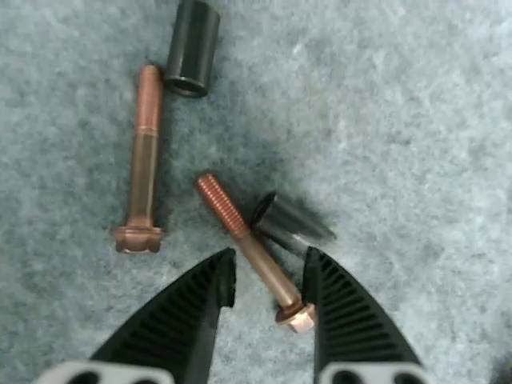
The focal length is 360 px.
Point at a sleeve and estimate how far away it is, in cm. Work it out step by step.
Position in the image: (193, 49)
Endpoints: (170, 43), (213, 52)
Size in pixels = √((213 - 170)² + (52 - 43)²) = 44 px
Physical size ≈ 1.7 cm
Depth = focal length · physical size / size in pixels = 360 · 1.7 / 44 = 13.9 cm
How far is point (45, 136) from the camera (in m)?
0.133
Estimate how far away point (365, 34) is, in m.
0.177
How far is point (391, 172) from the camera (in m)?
0.170
